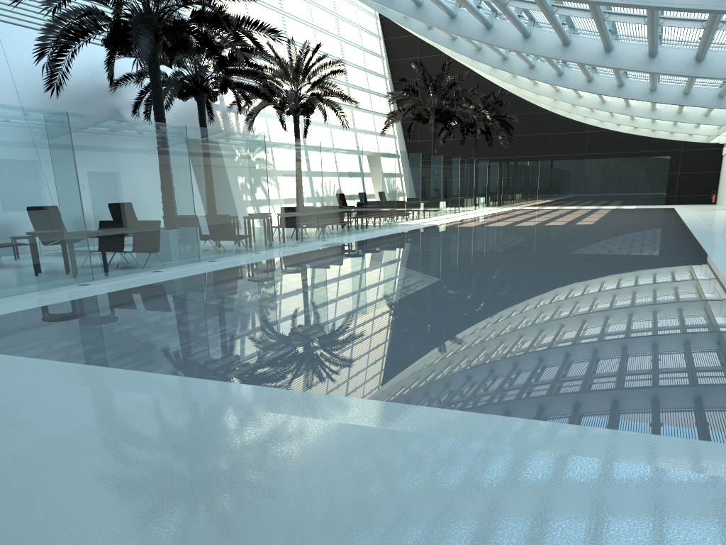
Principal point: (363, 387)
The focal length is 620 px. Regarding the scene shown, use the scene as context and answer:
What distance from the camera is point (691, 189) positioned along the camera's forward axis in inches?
1390

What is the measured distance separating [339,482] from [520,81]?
1071 inches

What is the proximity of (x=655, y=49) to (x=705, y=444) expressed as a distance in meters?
12.7

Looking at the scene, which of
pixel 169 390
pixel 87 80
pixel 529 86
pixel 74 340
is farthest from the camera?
pixel 529 86

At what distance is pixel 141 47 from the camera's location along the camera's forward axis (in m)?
11.1

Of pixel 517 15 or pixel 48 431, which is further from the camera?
pixel 517 15

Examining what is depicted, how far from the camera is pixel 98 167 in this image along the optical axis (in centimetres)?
1034

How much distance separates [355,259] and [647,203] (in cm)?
2861

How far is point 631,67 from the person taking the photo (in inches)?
550

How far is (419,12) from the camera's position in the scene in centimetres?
1545

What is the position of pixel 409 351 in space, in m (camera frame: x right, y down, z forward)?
(0.43, -0.33, 5.71)

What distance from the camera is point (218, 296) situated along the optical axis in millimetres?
8910

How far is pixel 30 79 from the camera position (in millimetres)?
16464

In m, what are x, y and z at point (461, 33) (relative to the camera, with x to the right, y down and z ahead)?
(2.41, -8.69, 15.20)

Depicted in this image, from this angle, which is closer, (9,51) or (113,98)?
(9,51)

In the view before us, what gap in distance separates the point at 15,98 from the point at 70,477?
1677cm

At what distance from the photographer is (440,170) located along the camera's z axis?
26897 mm

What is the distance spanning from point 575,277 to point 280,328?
545 cm

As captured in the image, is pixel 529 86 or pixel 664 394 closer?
pixel 664 394

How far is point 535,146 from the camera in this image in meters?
38.0

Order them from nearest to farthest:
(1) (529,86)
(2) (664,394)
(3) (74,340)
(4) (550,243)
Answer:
(2) (664,394)
(3) (74,340)
(4) (550,243)
(1) (529,86)

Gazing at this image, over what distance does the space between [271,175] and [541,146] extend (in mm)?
27994

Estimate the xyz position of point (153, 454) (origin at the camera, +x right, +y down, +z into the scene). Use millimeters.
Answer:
(-1186, 378, 3498)
